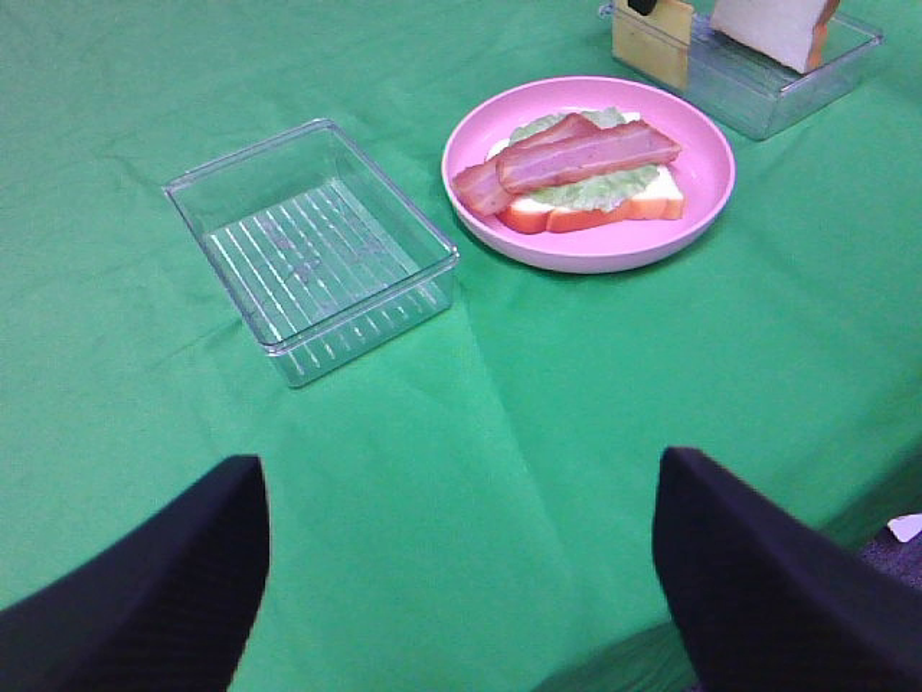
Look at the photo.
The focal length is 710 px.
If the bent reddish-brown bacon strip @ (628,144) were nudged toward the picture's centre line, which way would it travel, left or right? left
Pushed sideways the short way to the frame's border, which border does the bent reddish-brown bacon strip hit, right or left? right
